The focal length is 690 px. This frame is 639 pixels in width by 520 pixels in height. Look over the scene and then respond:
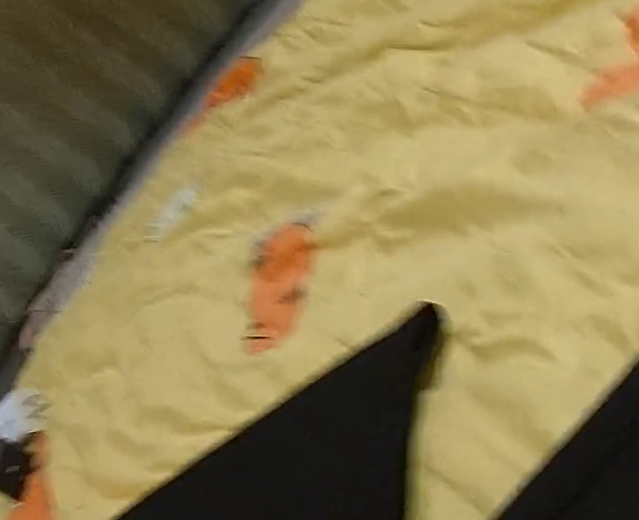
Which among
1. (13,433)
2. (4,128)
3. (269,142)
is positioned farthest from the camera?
(4,128)

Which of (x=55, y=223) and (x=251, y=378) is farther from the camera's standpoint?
(x=55, y=223)

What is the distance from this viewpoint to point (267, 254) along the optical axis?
339 millimetres

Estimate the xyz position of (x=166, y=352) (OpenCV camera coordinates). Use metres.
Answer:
(-0.083, 0.049, 0.368)

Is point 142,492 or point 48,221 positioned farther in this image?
point 48,221

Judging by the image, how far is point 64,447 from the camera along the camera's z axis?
0.424 meters

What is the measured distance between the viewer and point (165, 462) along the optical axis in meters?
0.294

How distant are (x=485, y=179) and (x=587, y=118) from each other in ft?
0.136

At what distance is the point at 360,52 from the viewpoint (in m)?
0.439

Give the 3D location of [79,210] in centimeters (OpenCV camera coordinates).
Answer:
(-36.8, -8.7, 103.0)

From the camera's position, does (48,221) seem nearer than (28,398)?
No

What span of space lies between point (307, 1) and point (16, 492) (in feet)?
1.628

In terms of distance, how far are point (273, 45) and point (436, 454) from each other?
1.698ft

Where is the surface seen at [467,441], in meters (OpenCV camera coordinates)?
(0.039, 0.047, 0.176)

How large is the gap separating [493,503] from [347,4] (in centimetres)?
45.5

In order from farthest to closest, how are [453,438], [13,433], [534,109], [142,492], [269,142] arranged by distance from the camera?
[13,433] > [269,142] > [142,492] > [534,109] > [453,438]

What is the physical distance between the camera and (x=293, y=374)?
25.5 cm

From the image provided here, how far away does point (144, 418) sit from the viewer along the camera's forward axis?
341 millimetres

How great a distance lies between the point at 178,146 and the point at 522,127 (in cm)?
48.4

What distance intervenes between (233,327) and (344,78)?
18.2cm

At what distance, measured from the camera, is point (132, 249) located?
1.842 feet

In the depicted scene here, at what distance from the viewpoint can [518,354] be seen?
180 millimetres

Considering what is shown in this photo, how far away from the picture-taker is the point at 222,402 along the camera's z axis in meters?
0.284
